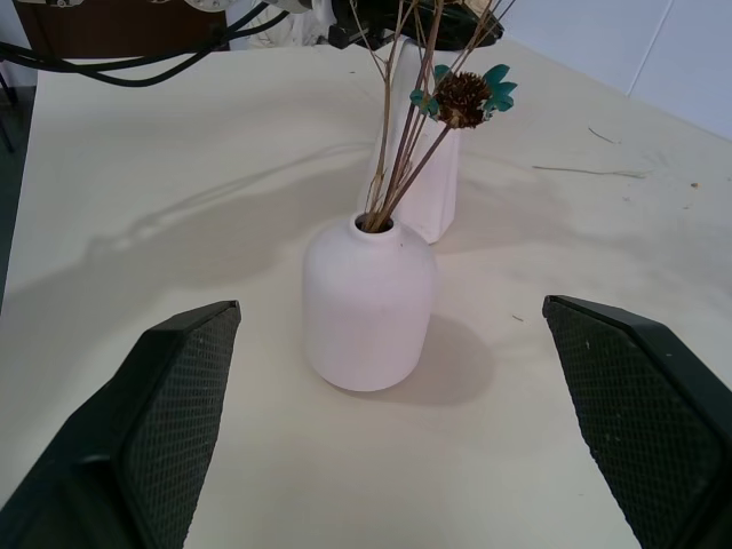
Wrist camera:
Going straight from the surface at [520, 228] to the surface at [178, 241] covers 0.289 m.
The distance from the camera to the surface at [498, 284] is 0.340 m.
The distance from the camera to the surface at [520, 228] is 0.396 m.
The surface at [178, 241] has a depth from the camera of 0.352 m.
